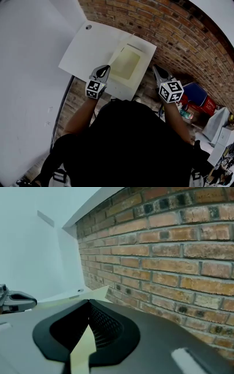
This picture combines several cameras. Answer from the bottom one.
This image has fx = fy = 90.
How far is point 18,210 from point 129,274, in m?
Close to 1.185 metres.
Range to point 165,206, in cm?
Roughly 25.2 centimetres from the viewpoint.
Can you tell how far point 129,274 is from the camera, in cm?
It's roughly 49.9 centimetres from the lens.
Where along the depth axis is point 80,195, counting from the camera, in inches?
Looks like 11.3 inches.
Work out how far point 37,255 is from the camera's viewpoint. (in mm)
That's 600 millimetres.
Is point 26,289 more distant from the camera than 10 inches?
Yes
